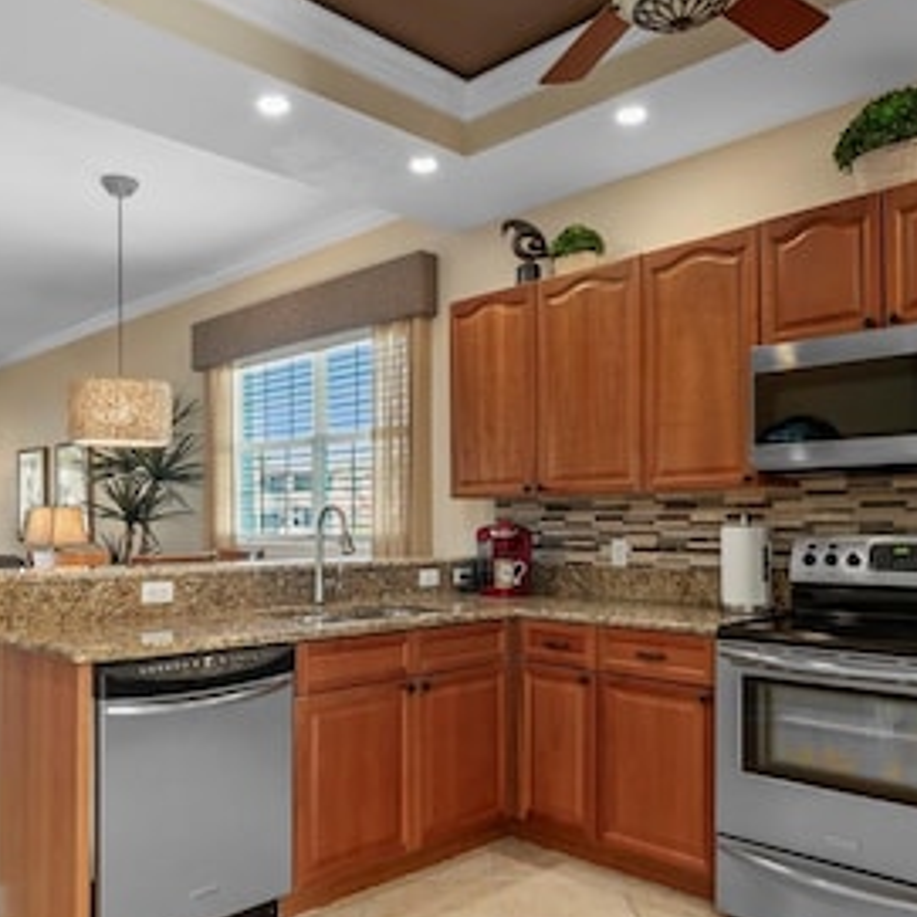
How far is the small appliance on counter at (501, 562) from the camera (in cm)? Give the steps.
Edge pixels: (505, 519), (505, 596)
Real size ~ 34.2 cm
Size in the image = 596 - 519 = 77 px
Focal length ~ 910 px
Depth = focal length * real size / size in the image = 910 * 34.2 / 77 = 404.2 cm
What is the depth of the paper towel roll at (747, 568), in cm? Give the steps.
Edge pixels: (743, 522), (745, 613)
Real size ~ 31.4 cm
Size in the image = sqrt((745 - 743)**2 + (613 - 522)**2) = 91 px
Depth = focal length * real size / size in the image = 910 * 31.4 / 91 = 314.0 cm
